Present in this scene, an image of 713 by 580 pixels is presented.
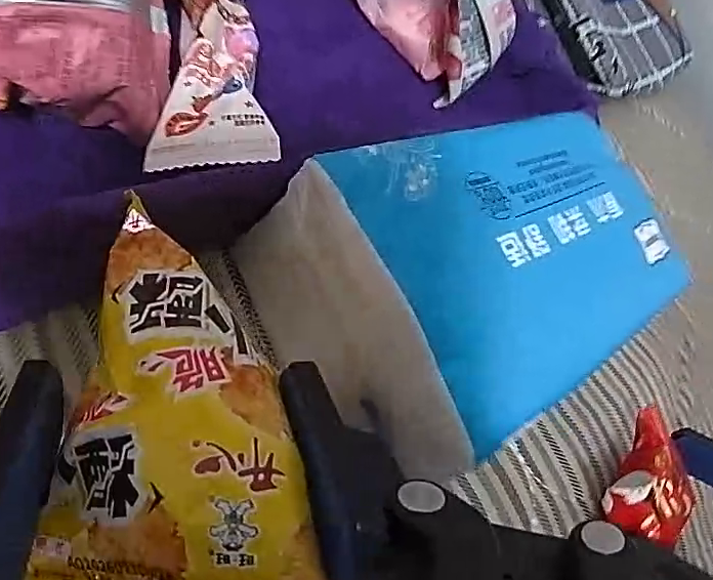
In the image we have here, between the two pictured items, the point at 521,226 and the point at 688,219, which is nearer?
the point at 521,226

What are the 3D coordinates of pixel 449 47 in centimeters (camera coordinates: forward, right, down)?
(26.7, 4.6, -10.5)

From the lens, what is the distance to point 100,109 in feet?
0.555

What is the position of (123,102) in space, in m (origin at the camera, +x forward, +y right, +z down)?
(0.166, -0.066, -0.054)

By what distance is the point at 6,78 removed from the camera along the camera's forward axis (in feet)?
0.484

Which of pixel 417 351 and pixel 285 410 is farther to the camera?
pixel 417 351

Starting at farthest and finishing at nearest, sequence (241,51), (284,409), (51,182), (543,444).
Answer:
(543,444) → (241,51) → (51,182) → (284,409)

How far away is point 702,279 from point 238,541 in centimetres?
37.6

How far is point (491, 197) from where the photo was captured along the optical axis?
0.175 m

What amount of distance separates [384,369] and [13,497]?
0.316 ft

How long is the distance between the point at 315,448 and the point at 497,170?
4.63 inches

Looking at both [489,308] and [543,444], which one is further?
[543,444]

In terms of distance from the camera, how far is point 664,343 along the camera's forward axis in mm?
306

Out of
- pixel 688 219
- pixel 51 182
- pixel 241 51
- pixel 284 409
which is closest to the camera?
pixel 284 409

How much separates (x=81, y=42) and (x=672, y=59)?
49.8cm

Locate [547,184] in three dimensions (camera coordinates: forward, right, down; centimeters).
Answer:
(19.4, 6.3, -3.1)

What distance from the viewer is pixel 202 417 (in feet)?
0.305

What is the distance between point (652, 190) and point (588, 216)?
220 millimetres

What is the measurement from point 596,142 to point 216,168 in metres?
0.152

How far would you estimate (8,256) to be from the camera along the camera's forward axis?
0.125 meters

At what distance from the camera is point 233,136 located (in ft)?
0.565

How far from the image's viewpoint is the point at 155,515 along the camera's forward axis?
3.37 inches

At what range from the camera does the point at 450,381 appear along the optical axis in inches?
5.60
